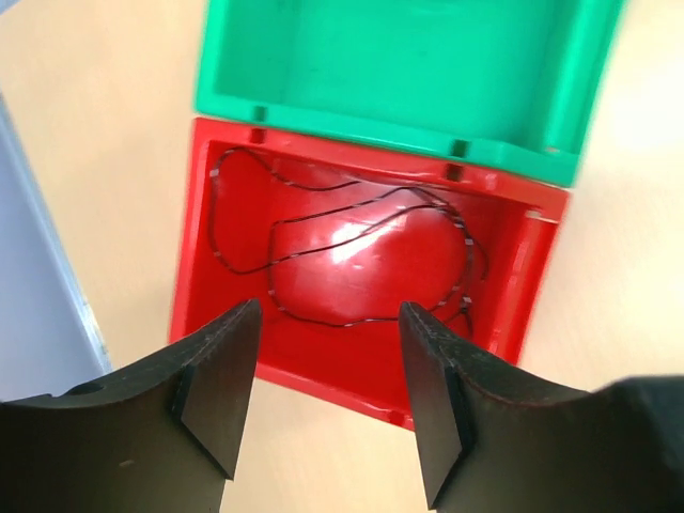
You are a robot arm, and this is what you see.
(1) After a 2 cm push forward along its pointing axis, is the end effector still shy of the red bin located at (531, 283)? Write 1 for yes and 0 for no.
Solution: 1
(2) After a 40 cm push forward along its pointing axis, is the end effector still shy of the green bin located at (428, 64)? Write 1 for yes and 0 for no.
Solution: 0
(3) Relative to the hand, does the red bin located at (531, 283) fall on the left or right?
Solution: right
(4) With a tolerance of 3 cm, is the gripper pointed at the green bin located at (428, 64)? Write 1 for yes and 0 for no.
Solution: 0
